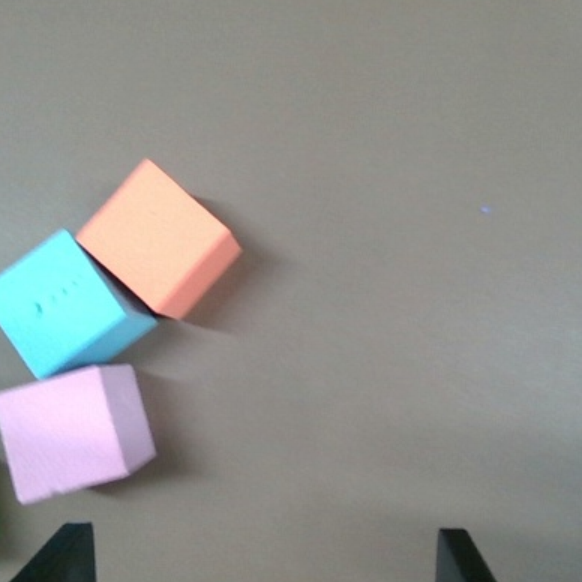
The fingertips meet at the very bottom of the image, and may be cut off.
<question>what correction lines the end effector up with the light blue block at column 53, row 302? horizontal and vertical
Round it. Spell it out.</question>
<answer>twelve centimetres left; seven centimetres up</answer>
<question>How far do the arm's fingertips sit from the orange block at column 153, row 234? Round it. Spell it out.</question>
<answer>twenty centimetres</answer>
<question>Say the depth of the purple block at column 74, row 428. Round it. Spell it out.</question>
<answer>thirty centimetres</answer>
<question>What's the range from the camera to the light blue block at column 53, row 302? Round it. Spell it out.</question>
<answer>thirty-one centimetres</answer>
